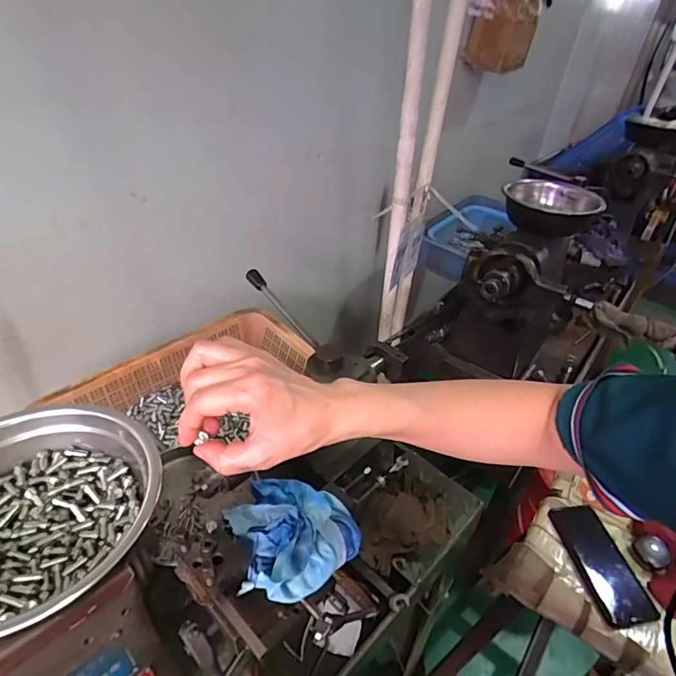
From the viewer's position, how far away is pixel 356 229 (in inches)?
48.47

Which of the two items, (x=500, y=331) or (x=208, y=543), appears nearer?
(x=208, y=543)

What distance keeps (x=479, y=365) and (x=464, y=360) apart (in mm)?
46

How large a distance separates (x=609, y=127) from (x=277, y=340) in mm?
1632

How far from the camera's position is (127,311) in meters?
0.838

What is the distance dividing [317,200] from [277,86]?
1.041 ft

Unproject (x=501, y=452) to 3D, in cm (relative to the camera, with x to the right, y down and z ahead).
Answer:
(13.6, 9.6, 38.2)

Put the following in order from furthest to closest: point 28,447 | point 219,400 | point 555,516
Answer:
point 555,516, point 28,447, point 219,400

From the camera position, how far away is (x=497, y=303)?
85.5cm

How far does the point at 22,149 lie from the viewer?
1.918 ft

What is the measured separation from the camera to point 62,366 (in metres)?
0.782

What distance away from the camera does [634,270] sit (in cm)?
100.7

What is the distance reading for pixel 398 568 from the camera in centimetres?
59.7

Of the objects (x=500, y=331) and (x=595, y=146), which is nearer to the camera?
(x=500, y=331)

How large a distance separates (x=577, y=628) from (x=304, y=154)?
94.6 cm

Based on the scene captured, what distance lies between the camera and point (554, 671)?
112.4 centimetres

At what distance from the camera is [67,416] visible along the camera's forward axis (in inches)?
14.73

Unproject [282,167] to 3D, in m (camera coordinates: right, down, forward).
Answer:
(-0.123, -0.382, 1.027)

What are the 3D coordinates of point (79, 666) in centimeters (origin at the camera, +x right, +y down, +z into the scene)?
(-19.8, 25.1, 35.2)

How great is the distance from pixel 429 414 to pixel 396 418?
0.096 feet

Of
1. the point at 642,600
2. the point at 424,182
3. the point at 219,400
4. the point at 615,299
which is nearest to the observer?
the point at 219,400

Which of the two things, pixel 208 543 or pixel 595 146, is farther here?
pixel 595 146

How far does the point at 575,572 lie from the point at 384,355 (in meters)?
0.399
